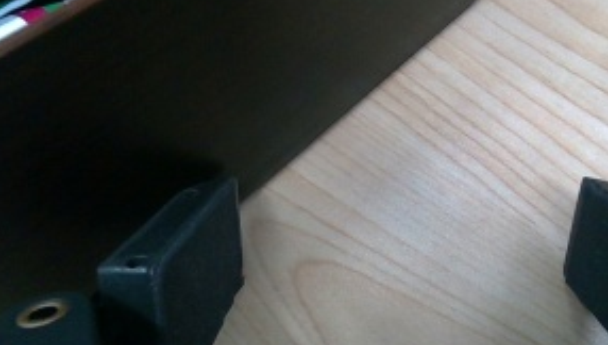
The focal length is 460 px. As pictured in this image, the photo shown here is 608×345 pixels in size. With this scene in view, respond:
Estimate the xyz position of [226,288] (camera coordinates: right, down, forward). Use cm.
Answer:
(-1.3, 2.0, 8.2)

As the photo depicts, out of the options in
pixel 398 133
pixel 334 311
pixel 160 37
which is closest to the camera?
pixel 160 37

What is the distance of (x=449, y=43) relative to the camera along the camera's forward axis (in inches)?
5.25

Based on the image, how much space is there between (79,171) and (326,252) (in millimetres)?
54

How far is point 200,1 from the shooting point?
70mm

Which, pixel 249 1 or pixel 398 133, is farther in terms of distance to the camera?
pixel 398 133

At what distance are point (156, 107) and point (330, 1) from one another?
0.039 m

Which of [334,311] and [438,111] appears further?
[438,111]

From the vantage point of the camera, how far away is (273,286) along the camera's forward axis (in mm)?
103

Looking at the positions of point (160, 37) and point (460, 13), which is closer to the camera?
point (160, 37)

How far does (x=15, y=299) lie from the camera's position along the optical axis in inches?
2.92

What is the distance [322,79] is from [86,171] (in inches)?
2.05

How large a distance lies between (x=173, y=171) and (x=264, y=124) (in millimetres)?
23

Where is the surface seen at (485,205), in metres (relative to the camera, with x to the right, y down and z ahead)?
(0.044, 0.008, 0.106)

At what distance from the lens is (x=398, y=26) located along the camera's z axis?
11.4 cm

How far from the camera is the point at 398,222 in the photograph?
10.7 centimetres

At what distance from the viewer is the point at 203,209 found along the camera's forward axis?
0.074 m

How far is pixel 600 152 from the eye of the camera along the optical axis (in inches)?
4.32

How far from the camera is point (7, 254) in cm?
7.2

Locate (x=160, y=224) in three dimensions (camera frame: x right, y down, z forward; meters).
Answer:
(-0.021, 0.008, 0.070)

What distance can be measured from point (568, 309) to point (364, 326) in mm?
44

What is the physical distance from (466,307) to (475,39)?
0.263ft

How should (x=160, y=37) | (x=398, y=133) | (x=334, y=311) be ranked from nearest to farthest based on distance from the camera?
(x=160, y=37), (x=334, y=311), (x=398, y=133)
